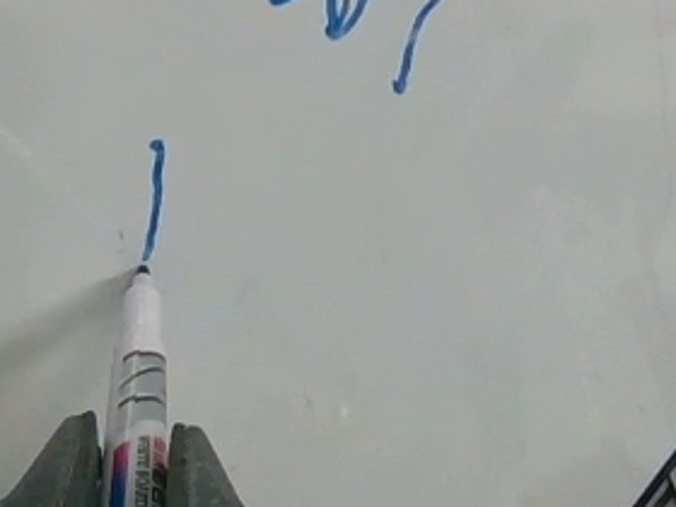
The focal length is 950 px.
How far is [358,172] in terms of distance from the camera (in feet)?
0.727

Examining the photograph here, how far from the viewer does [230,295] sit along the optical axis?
222mm

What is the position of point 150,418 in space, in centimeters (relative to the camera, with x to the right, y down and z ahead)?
(-2.9, 2.5, 14.2)

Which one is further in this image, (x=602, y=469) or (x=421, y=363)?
(x=602, y=469)

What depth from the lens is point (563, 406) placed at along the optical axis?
12.25 inches

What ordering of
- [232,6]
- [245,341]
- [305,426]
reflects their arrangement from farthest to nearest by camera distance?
[305,426] → [245,341] → [232,6]

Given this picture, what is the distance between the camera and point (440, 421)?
285 millimetres

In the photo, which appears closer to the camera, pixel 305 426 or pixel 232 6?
pixel 232 6

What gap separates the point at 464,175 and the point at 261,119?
5.9 cm

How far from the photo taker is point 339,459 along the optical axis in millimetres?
273

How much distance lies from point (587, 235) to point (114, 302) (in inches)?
5.27

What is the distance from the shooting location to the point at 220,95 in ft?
0.636

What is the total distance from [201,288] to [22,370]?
4.5 cm

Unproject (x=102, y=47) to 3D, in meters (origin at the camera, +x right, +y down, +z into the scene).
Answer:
(-0.044, -0.039, 0.176)

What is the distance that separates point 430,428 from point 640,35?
12.0 cm

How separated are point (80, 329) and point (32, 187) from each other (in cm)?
3.9

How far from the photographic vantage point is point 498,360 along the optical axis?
28.3 centimetres

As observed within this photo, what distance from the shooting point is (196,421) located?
0.781 ft

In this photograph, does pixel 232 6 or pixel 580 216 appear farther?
pixel 580 216

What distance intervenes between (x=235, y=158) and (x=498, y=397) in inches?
5.11

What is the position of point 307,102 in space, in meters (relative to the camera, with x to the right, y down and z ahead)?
(-0.007, -0.032, 0.205)

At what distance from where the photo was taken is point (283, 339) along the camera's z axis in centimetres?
23.8

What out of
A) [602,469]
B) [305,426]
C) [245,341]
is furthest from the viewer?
[602,469]
